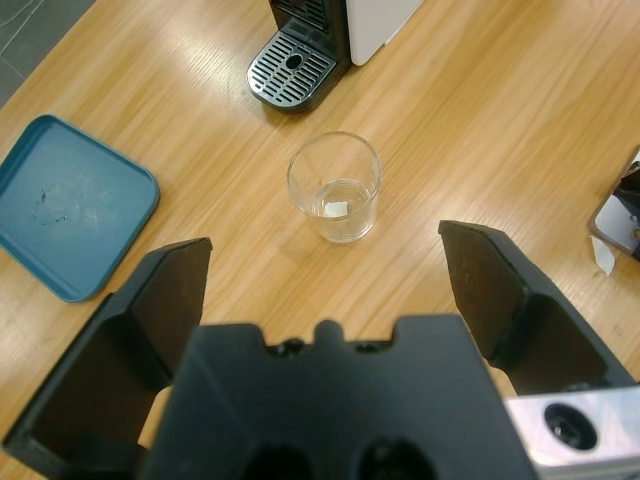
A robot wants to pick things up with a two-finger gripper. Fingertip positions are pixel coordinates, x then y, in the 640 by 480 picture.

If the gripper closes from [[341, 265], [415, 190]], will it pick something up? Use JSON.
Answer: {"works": false, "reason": "slips"}

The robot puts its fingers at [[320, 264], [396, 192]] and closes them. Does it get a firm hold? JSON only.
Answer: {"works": false, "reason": "slips"}

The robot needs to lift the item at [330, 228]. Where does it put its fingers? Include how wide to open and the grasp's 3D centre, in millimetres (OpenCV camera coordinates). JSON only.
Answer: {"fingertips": [[285, 194], [388, 165]], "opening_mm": 90, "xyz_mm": [8, -66, 251]}

